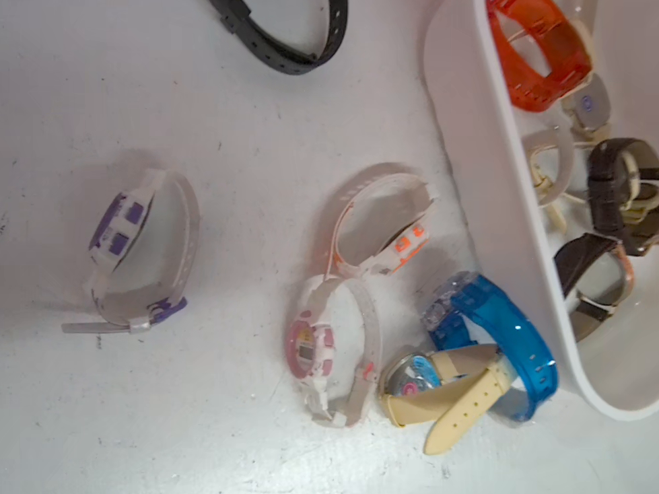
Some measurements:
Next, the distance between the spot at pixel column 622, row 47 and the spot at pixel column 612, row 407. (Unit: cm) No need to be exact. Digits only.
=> 22
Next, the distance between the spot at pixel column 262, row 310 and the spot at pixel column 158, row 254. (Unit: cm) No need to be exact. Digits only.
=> 5
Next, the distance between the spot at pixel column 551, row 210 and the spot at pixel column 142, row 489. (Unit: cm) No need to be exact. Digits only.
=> 27
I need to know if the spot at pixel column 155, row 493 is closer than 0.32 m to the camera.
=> yep
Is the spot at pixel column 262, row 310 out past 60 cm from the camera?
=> nope
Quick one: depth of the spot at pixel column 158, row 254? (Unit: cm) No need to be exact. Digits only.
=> 21
